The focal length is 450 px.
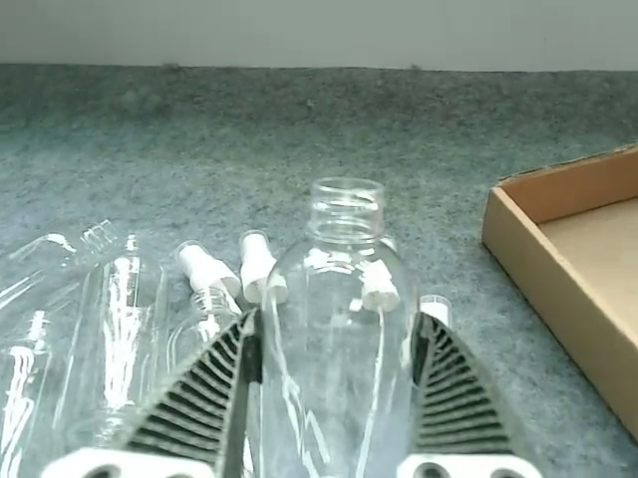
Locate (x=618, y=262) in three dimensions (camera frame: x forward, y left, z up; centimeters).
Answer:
(24.7, -15.8, -1.2)

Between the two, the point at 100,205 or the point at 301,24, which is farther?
the point at 301,24

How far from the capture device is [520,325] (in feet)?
0.739

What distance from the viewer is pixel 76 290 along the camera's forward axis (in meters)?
0.262

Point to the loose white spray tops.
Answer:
(260,274)

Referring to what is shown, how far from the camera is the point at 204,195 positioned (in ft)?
1.034

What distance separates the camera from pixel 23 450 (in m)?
0.198

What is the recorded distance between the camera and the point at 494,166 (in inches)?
12.40

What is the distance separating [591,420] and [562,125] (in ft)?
0.766

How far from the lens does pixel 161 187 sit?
0.325 m

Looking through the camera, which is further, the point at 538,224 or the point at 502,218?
the point at 538,224

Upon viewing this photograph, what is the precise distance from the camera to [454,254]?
10.28 inches

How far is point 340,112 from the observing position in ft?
1.249

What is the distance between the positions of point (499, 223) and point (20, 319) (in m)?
0.267

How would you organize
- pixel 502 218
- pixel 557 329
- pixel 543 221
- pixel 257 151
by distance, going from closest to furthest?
pixel 557 329 → pixel 502 218 → pixel 543 221 → pixel 257 151

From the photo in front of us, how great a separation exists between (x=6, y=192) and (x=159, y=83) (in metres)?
0.176

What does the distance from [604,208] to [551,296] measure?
10.2 centimetres

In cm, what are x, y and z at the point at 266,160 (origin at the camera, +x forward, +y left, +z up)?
(34.0, 4.8, 6.0)

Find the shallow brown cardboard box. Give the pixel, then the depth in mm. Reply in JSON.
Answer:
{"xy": [528, 250], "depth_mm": 220}
